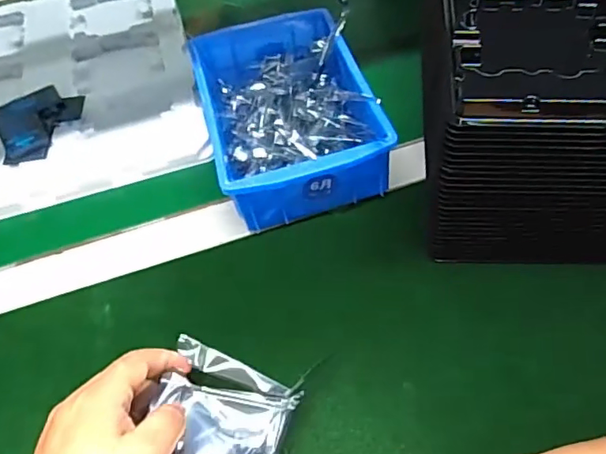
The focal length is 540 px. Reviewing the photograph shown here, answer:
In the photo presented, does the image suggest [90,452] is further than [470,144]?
No

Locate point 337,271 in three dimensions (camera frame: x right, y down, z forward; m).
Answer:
(0.027, 0.033, 0.400)

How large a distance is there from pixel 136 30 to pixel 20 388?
1.312 ft

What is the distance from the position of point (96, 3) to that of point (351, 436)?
1.919 feet

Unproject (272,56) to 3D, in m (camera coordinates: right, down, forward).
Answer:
(-0.026, -0.158, 0.509)

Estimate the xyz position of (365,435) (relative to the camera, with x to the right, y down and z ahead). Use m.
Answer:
(0.040, 0.130, 0.330)

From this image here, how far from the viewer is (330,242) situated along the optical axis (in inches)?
16.37

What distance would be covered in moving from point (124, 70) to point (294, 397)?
0.416 m

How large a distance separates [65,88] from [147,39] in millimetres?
101

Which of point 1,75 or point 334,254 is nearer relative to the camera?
point 334,254

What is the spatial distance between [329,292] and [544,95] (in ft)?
0.651

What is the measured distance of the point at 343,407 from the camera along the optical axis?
1.128 feet

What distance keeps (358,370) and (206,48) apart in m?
0.322

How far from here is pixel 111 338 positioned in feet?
1.306

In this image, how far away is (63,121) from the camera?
53.4 centimetres

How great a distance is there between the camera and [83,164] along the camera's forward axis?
0.510 m

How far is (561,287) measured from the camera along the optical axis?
0.351m

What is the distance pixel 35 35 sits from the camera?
2.065 ft

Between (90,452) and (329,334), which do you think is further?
(329,334)

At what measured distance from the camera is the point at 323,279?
399 mm

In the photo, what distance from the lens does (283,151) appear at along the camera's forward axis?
1.436 feet

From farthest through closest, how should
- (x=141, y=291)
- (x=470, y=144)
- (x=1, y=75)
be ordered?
1. (x=1, y=75)
2. (x=141, y=291)
3. (x=470, y=144)

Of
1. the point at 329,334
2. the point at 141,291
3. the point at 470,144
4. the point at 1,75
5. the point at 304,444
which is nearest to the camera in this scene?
the point at 470,144
